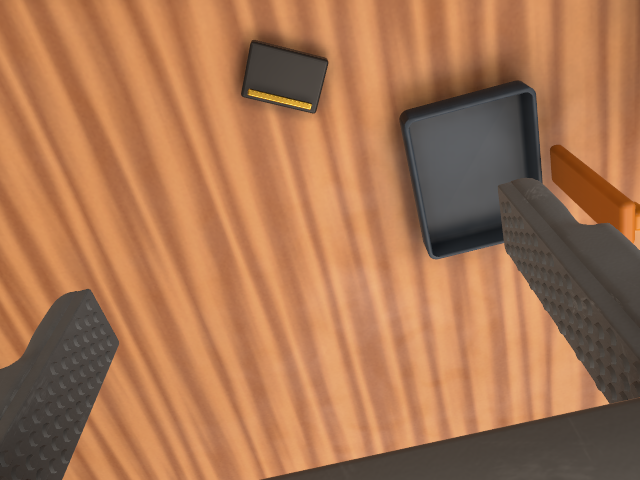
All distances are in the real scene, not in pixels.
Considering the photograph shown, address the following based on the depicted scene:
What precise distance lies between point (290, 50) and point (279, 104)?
3.3 centimetres

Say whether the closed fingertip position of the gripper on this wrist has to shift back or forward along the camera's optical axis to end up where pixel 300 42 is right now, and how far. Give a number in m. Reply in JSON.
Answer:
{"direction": "forward", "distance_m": 0.190}

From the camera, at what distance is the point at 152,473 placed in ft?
1.699

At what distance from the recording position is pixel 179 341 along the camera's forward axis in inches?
17.62

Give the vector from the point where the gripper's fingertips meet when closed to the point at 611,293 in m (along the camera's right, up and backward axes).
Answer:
(0.057, -0.002, 0.056)

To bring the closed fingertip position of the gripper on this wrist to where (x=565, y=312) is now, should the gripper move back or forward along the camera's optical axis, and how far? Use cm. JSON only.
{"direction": "back", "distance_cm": 4.1}

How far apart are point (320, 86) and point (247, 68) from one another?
4.5cm

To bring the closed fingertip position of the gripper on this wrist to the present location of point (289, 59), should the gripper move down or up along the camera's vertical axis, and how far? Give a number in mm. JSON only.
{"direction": "up", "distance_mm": 115}

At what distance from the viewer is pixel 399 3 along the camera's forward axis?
0.336 m

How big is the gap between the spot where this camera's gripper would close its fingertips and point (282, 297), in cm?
28.1

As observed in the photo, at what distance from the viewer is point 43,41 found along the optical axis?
1.104 ft

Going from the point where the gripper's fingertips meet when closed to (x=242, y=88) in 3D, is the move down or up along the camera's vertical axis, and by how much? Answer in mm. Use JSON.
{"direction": "up", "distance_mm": 100}

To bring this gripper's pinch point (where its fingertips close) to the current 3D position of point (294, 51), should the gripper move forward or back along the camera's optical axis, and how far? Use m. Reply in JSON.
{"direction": "forward", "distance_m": 0.185}

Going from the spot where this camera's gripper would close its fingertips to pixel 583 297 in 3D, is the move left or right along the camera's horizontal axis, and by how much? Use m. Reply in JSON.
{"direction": "right", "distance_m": 0.054}

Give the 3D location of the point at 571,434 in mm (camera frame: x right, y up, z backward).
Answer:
(28, -21, -62)

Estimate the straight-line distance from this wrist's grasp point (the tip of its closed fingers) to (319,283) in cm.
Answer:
27.5

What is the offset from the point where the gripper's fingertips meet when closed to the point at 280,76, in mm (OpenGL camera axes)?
(-18, 107, -189)

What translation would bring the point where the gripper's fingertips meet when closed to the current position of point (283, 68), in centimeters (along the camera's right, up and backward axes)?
(-1.6, 11.1, -18.7)

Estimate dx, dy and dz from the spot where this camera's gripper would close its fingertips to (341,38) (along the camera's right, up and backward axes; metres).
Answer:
(0.019, 0.130, -0.190)
